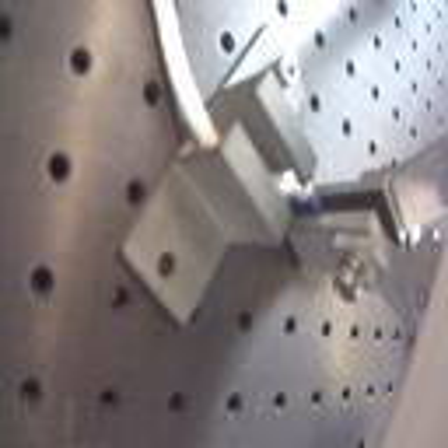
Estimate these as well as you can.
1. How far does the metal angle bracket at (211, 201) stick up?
About 2.7 centimetres.
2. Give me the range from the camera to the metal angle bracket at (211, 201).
About 11.2 centimetres.
